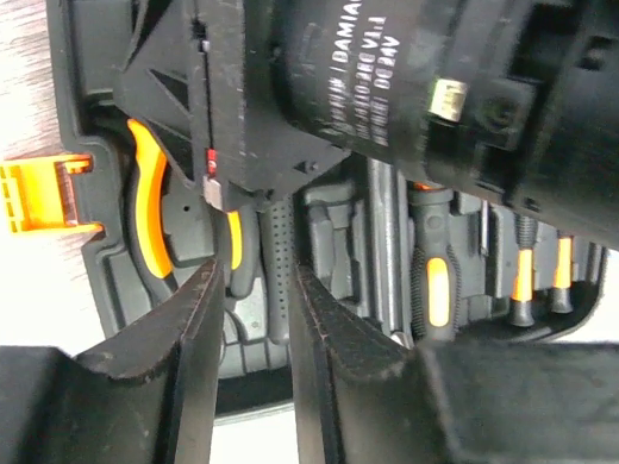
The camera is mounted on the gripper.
**Question:** nearest to the jaws — the pliers located at (235, 229) or the black plastic tool case located at (354, 229)?
(1) the black plastic tool case
(2) the pliers
**Answer:** 2

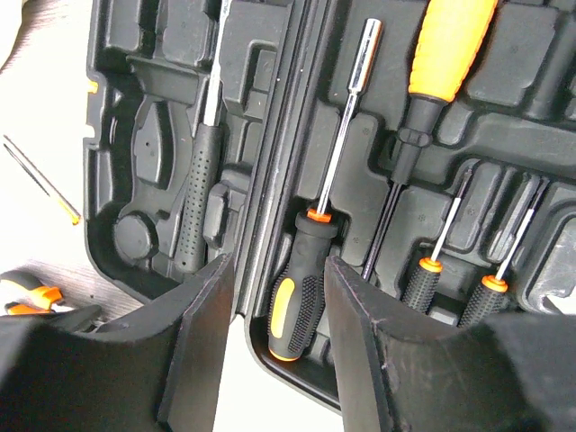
**Question:** nearest to the jaws — the small orange-tipped screwdriver located at (418, 294) or the black plastic tool case located at (289, 49)?
(1) the black plastic tool case
(2) the small orange-tipped screwdriver
**Answer:** 2

